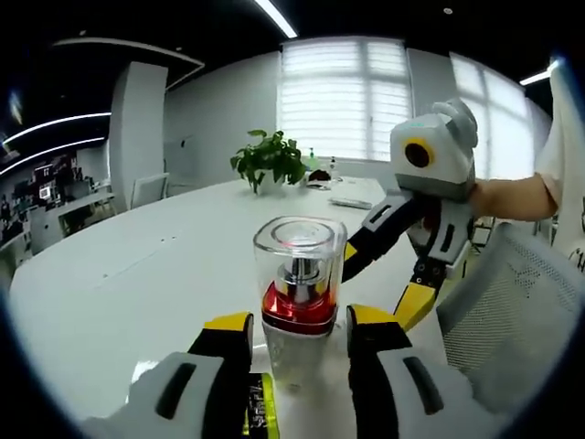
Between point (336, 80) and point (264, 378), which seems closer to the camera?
point (264, 378)

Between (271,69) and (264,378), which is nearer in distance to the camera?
(264,378)

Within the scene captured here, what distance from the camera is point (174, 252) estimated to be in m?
0.38

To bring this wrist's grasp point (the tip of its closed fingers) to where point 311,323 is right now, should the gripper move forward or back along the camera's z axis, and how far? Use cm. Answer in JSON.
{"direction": "back", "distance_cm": 4.4}

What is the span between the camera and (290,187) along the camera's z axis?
1.18m

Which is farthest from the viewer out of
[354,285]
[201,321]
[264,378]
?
[354,285]

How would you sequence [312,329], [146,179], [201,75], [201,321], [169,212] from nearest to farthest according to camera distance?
[312,329] → [201,321] → [169,212] → [146,179] → [201,75]

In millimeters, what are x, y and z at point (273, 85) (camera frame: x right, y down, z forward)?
(-314, -1823, 2173)

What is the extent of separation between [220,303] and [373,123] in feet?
8.00

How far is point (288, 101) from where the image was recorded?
2209 mm

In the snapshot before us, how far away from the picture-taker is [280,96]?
2.21m

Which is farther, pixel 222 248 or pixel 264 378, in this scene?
pixel 222 248

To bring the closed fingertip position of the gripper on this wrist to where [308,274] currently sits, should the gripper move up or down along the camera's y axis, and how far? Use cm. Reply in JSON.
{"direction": "up", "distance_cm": 2.8}

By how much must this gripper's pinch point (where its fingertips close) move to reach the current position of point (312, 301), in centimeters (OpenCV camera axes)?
(0.9, -1.4, -4.4)

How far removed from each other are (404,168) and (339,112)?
2369mm

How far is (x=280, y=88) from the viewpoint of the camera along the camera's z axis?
2.17m

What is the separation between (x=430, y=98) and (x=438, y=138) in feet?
8.92

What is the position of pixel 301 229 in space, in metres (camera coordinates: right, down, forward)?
(0.002, 0.005, 0.088)

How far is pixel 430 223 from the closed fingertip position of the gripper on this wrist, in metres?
0.15

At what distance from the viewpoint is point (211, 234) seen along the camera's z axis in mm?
481

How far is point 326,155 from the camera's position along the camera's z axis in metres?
2.30

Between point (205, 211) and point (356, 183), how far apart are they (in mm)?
1111

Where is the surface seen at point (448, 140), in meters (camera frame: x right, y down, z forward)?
(0.109, -0.056, 0.098)

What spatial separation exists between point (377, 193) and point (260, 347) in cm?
106.4

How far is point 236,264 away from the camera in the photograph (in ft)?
1.15

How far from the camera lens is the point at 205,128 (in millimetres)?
2580

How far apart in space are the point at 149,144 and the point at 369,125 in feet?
9.75
